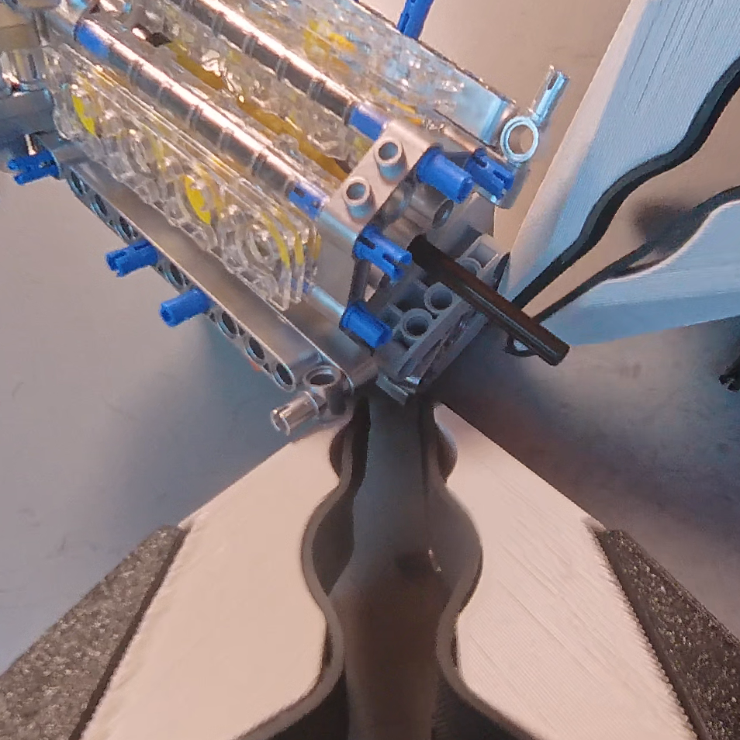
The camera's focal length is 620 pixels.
depth of the point at (289, 216): 11.3 cm
depth of the point at (568, 92): 19.2 cm
depth of the point at (51, 675): 7.0 cm
depth of the point at (270, 266): 11.5 cm
depth of the point at (685, 191): 17.3 cm
depth of the point at (555, 669): 6.8 cm
camera range to the point at (83, 157): 14.5 cm
